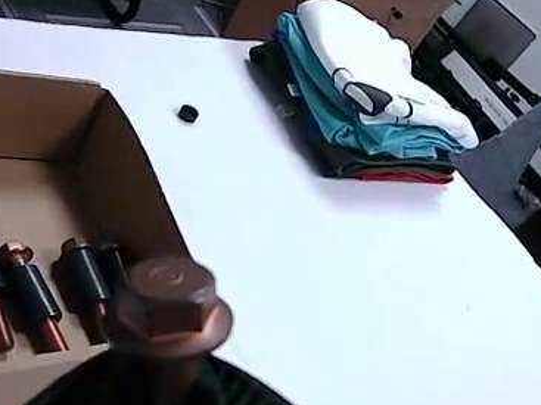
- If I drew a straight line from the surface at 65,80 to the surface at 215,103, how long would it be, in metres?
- 0.217 m
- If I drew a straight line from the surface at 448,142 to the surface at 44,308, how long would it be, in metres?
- 0.418 m
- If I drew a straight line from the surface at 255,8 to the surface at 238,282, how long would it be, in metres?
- 2.065 m
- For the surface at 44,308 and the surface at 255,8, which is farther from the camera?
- the surface at 255,8
